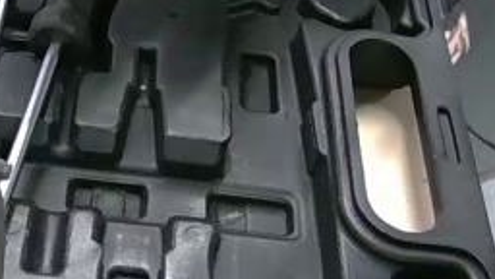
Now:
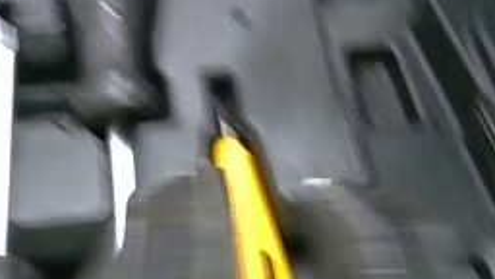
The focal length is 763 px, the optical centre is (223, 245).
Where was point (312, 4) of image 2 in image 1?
[227, 16]
